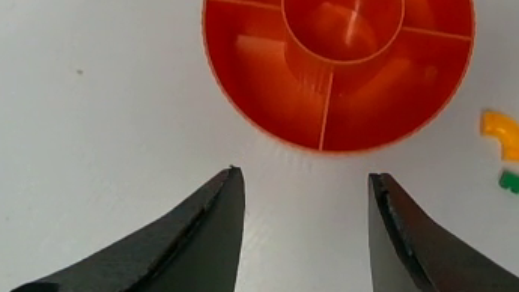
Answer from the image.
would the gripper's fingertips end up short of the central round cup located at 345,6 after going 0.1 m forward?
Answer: Yes
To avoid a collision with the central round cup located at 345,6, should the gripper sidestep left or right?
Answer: Left
